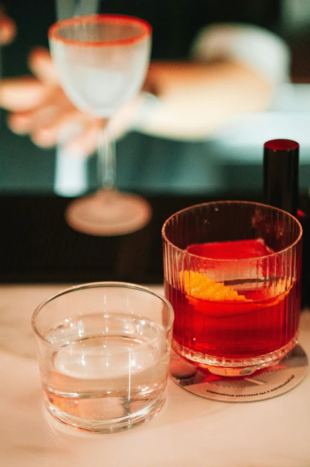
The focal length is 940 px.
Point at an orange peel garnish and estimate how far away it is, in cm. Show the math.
Location: (209, 288)
Endpoints: (179, 278), (251, 301)
Size in pixels = sqrt((251 - 179)^2 + (301 - 278)^2) = 76 px
Real size ≈ 4.4 cm
Distance = focal length * real size / size in pixels = 940 * 4.4 / 76 = 54.4 cm
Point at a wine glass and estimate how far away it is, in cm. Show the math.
Location: (100, 93)
Endpoints: (100, 14), (109, 234)
Size in pixels = sqrt((109 - 100)^2 + (234 - 14)^2) = 220 px
Real size ≈ 19.0 cm
Distance = focal length * real size / size in pixels = 940 * 19.0 / 220 = 81.2 cm
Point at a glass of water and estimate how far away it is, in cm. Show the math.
Location: (104, 354)
Endpoints: (98, 432), (109, 282)
Size in pixels = sqrt((109 - 98)^2 + (432 - 282)^2) = 150 px
Real size ≈ 8.9 cm
Distance = focal length * real size / size in pixels = 940 * 8.9 / 150 = 55.8 cm
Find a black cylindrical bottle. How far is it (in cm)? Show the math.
Location: (281, 174)
Endpoints: (279, 139), (284, 210)
Size in pixels = sqrt((284 - 279)^2 + (210 - 139)^2) = 71 px
Real size ≈ 4.5 cm
Distance = focal length * real size / size in pixels = 940 * 4.5 / 71 = 59.6 cm
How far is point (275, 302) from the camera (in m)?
0.547
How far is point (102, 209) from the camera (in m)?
0.832
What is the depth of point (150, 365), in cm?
53.3
